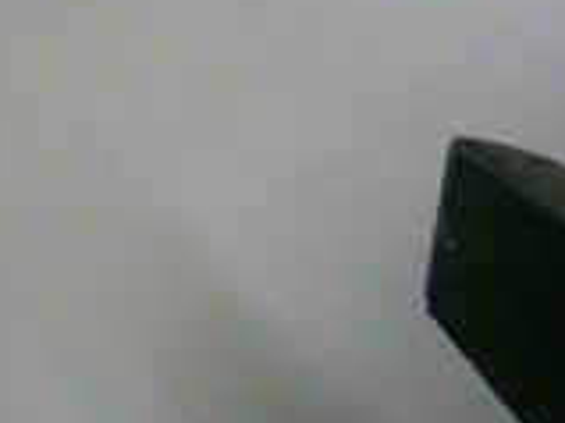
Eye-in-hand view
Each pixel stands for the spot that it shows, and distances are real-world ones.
(1) What distance separates the point at 389,200 from the point at 122,239? A rough figure will do. Reply in plain English.
Solution: approx 2 inches
(2) What's the range from the camera to the point at 403,414? A rough figure will do. Reply in plain English.
Solution: Around 6 inches.
(3) Is the point at 122,239 located more distant from the camera compared to the point at 403,5? Return a boolean.
Solution: False
(4) How far off is the point at 389,200 from whoever took this picture? A rough figure will do. Reply in plain English.
Solution: Somewhere near 7 inches.
